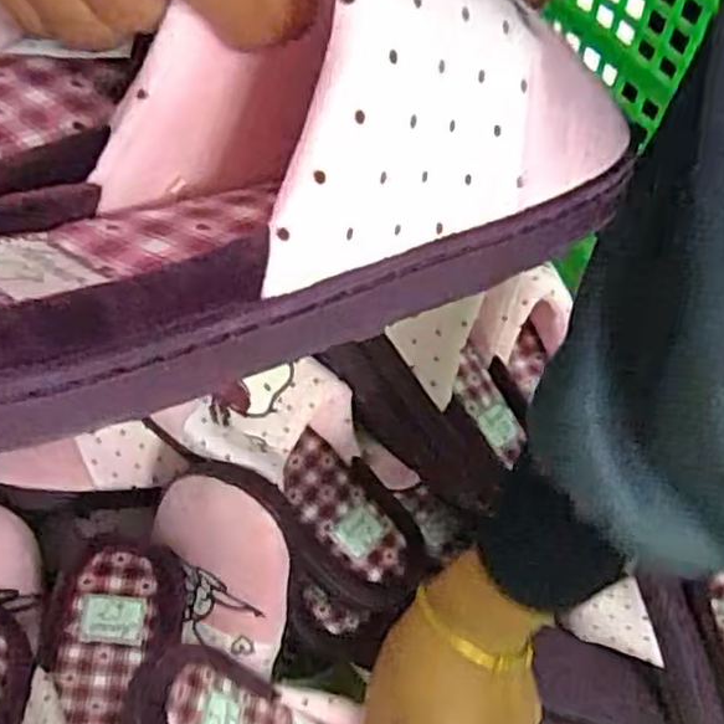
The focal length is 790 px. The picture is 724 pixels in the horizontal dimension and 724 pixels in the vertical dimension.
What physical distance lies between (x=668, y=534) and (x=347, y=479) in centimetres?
24.2

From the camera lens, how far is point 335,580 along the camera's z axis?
440 millimetres

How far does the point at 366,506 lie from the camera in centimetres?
47.7

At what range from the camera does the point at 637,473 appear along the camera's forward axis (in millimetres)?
270

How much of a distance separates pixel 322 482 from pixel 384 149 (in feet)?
1.031

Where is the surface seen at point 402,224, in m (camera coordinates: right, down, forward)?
(0.009, -0.030, 0.191)

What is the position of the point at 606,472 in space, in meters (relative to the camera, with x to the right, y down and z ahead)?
(0.084, 0.040, 0.275)

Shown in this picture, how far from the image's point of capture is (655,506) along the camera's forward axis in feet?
0.876

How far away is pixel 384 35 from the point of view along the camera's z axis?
175mm

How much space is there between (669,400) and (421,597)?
0.554 feet

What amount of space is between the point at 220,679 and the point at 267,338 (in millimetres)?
287

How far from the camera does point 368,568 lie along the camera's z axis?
17.93 inches

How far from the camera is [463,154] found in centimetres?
20.0

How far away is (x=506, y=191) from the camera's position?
0.209m

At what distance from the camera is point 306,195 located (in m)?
0.171

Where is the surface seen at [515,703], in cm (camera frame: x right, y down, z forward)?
(7.5, 16.6, 36.4)
